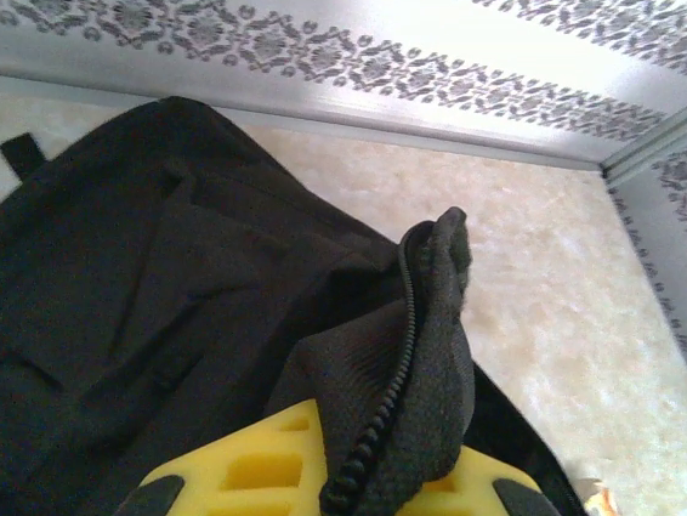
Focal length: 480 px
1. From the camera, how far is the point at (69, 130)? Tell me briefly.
It's about 39.6 centimeters away.
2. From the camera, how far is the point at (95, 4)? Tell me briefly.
It's about 36.9 centimeters away.
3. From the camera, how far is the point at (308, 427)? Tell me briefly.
It's about 8.0 centimeters away.
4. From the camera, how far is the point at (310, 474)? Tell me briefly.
It's about 6.6 centimeters away.
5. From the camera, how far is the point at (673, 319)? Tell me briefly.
It's about 74.6 centimeters away.
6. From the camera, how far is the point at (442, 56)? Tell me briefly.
It's about 50.7 centimeters away.
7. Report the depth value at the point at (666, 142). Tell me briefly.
It's roughly 73.2 centimeters from the lens.
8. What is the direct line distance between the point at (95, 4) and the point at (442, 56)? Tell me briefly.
About 33.3 centimeters apart.
